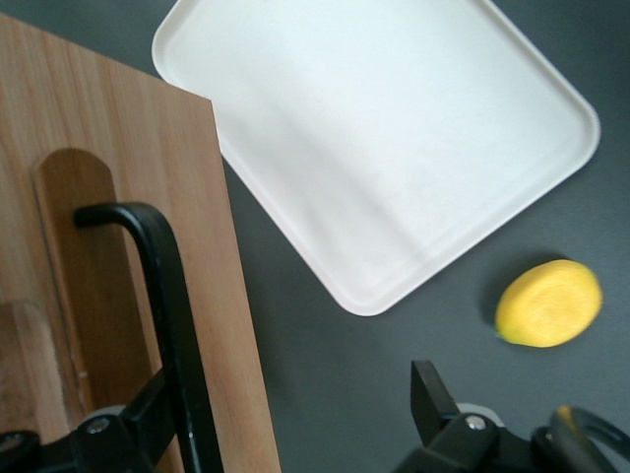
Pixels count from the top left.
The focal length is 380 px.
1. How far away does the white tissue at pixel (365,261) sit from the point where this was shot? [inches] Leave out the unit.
not in view
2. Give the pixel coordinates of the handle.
(162,286)
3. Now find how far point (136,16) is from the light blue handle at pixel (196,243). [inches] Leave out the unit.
no light blue handle in view
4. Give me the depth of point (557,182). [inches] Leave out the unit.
12.6
